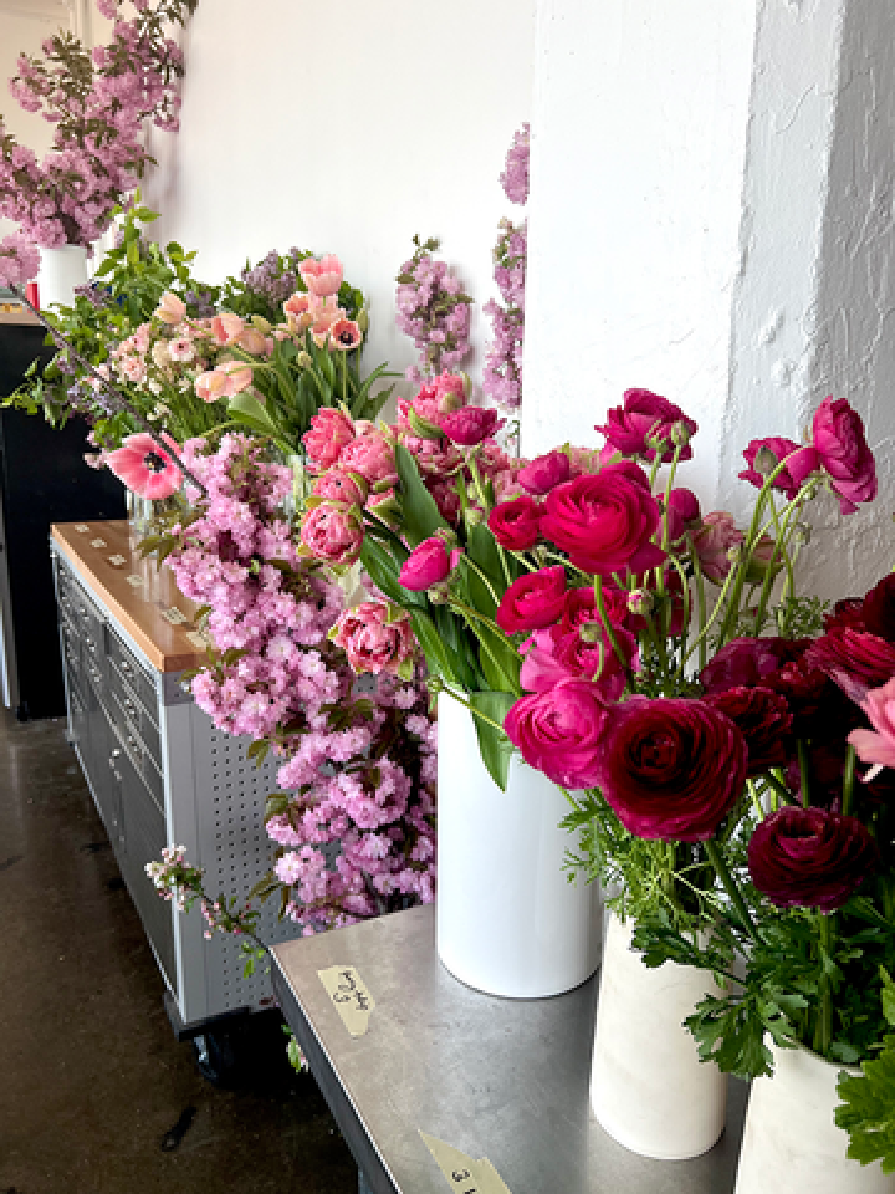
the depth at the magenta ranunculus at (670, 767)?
about 693 mm

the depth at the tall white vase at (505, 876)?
about 1030 mm

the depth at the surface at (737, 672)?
about 778 mm

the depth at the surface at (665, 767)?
about 694 mm

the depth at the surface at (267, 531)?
about 1399 mm

